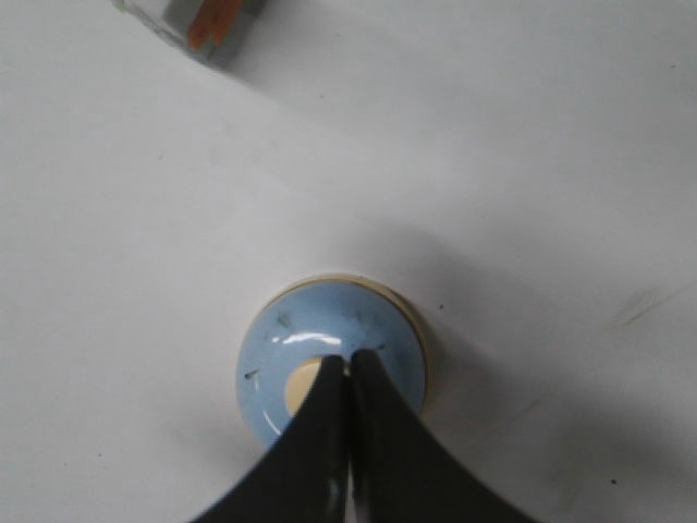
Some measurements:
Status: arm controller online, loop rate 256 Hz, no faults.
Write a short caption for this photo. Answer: A dark gripper reaches toward a round blue object on a pale, marked surface.
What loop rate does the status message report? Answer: The reported loop rate is 256 Hz.
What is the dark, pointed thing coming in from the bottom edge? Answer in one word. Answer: Gripper
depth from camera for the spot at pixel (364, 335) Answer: 152 millimeters.
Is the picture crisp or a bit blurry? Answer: The picture is a bit soft and blurry, especially near the dark gripper.
